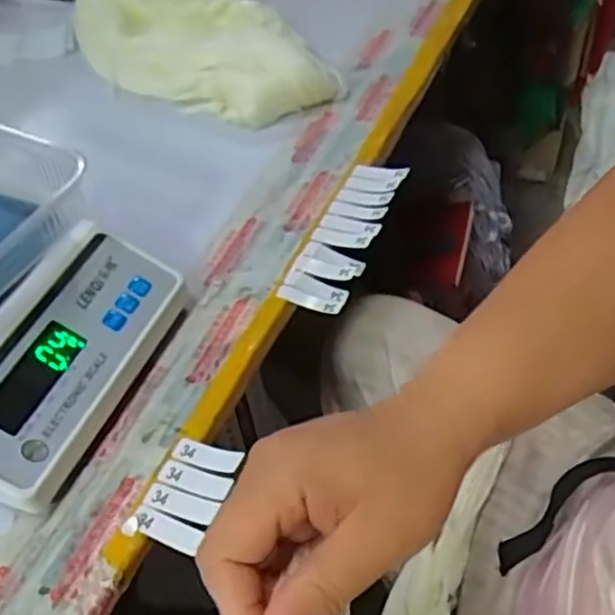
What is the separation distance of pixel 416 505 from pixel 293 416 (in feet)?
3.049

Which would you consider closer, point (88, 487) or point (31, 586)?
point (31, 586)

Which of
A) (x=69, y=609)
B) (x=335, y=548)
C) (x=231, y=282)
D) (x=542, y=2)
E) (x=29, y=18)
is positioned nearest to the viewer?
(x=335, y=548)

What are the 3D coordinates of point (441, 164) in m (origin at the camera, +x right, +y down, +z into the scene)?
(0.203, -0.211, 1.033)

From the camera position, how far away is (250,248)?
1.784ft

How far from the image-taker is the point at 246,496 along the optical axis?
0.231m

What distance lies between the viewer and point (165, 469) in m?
0.416

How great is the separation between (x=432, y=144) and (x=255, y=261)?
1.947 feet

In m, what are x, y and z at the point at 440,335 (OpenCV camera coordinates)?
(0.122, 0.027, 0.608)

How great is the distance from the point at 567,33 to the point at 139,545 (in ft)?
3.775

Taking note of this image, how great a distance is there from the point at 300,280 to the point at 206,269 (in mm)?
77

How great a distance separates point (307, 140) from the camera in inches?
25.14

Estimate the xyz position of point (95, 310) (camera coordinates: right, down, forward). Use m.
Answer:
(-0.140, 0.004, 0.459)

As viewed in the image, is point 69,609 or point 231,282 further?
point 231,282

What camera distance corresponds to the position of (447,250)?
96.7cm

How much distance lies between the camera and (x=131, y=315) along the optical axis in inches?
18.30

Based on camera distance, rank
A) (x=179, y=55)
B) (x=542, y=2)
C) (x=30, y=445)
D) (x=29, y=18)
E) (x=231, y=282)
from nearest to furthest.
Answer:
(x=30, y=445)
(x=231, y=282)
(x=179, y=55)
(x=29, y=18)
(x=542, y=2)

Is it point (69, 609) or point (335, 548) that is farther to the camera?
point (69, 609)

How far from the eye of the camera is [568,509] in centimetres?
36.1

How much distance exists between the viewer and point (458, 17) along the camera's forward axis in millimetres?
759

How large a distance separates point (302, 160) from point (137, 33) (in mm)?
236

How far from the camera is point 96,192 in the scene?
0.566 m

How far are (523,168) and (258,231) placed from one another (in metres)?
1.011
